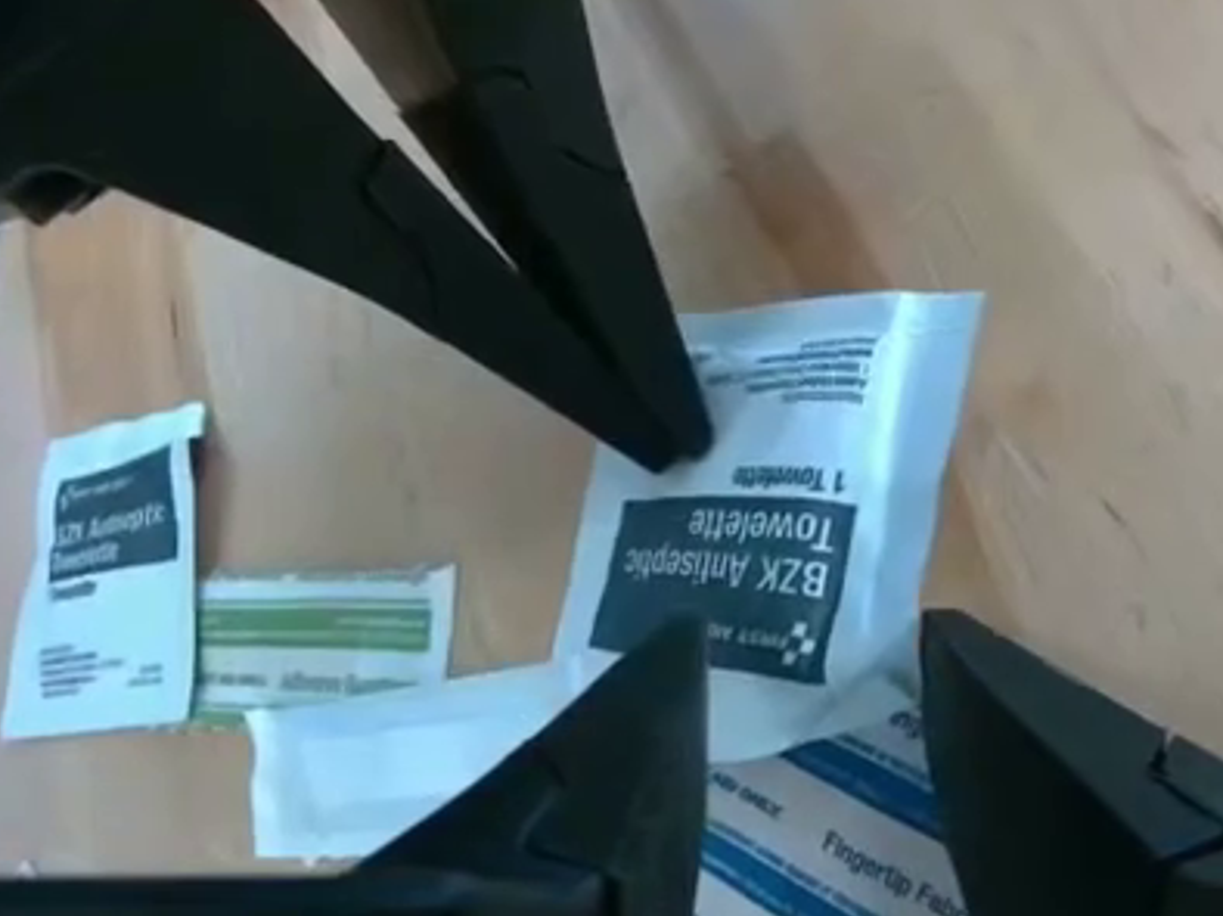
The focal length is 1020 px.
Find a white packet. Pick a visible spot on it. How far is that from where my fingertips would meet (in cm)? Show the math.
Where the fingertips would meet: pixel (839, 665), depth ≈ 10.9 cm
White packet: pixel (100, 672), depth ≈ 17.0 cm
Forward = object depth - fingertip depth = 17.0 - 10.9 = 6.1 cm
Right of the fingertips ≈ -11.9 cm
Down from the fingertips ≈ 1.2 cm
Straight-line distance = √(forward² + right² + down²) = √(6.1² + (-11.9)² + 1.2²) = 13.4 cm
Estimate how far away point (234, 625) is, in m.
0.159
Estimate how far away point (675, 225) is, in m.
0.139
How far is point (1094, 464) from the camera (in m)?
0.107
